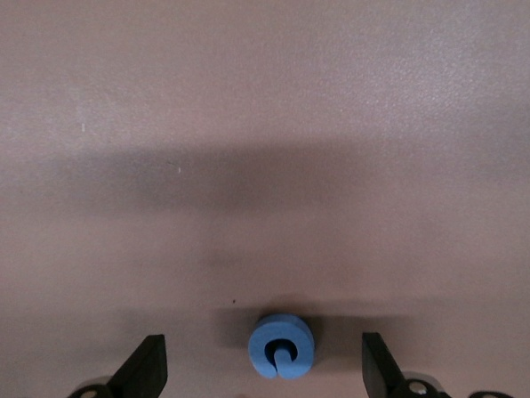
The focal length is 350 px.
**Question:** From the wrist cam's point of view, where is the round blue letter @ column 281, row 345 relative to the gripper's aim, horizontally and vertically?
**Answer:** 0.8 cm right and 0.1 cm down

**Question:** Tell me the distance from the viewpoint to the round blue letter @ column 281, row 345.
Options: 8.9 cm | 16.1 cm
**Answer:** 16.1 cm

